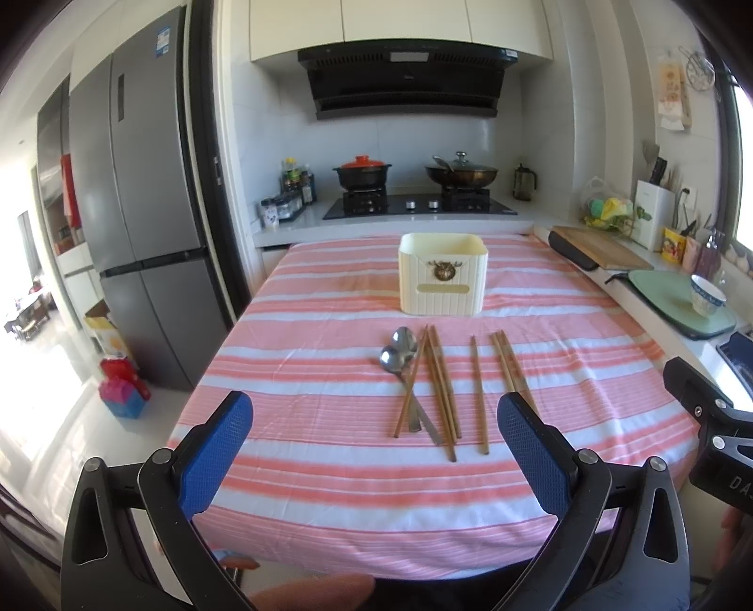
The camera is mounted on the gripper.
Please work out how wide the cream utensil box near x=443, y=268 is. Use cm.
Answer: Roughly 15.7 cm
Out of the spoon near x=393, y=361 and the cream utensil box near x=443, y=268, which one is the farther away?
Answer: The cream utensil box
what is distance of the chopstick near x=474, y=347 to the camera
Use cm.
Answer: Roughly 46.1 cm
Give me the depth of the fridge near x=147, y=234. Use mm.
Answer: Roughly 894 mm
